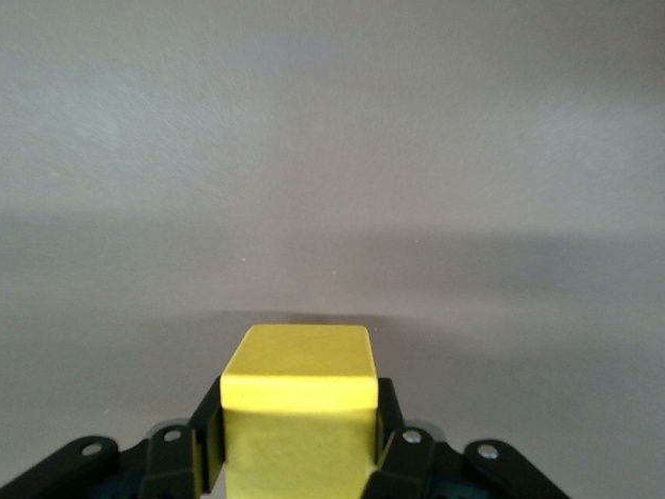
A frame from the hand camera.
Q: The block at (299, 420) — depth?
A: Approximately 13.1 cm
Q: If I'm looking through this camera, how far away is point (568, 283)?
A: Approximately 20.5 cm
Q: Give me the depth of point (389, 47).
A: Approximately 18.9 cm
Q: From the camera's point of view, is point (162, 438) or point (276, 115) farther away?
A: Point (276, 115)
